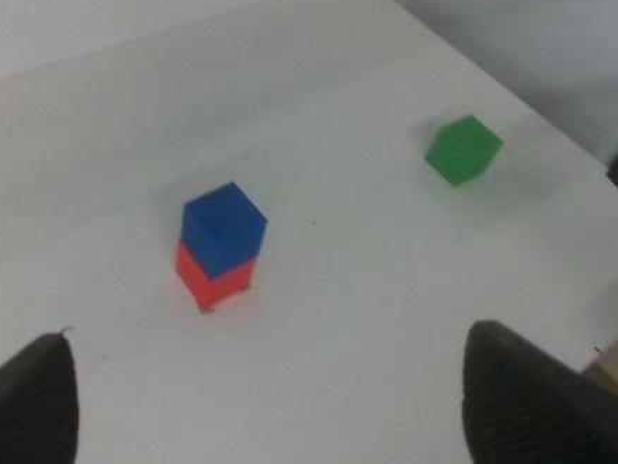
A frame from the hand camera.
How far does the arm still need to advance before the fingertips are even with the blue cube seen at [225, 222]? 36.6 centimeters
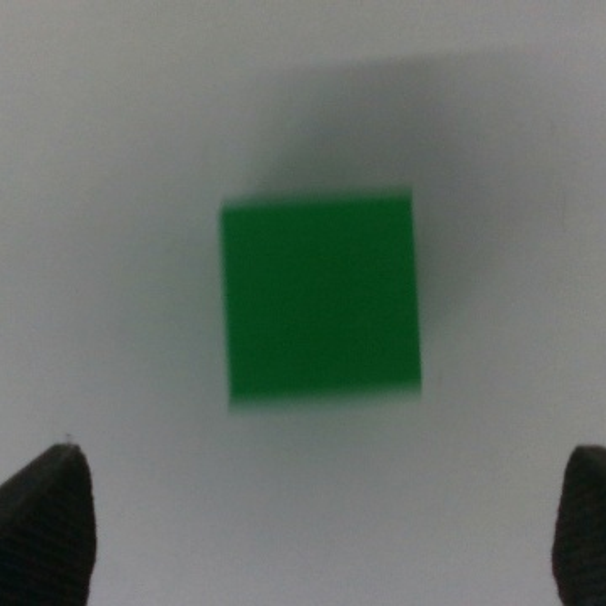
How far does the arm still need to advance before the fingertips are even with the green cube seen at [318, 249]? 7.7 centimeters
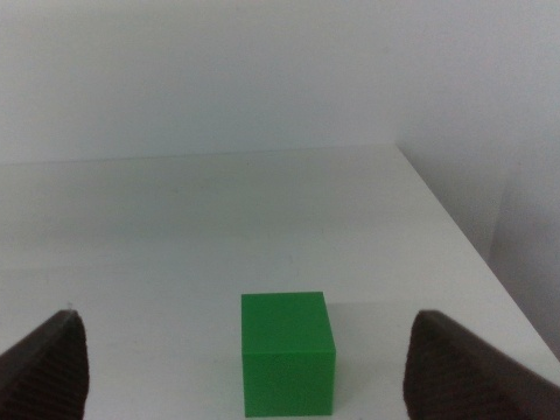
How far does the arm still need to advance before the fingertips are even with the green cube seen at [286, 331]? 15.6 centimeters
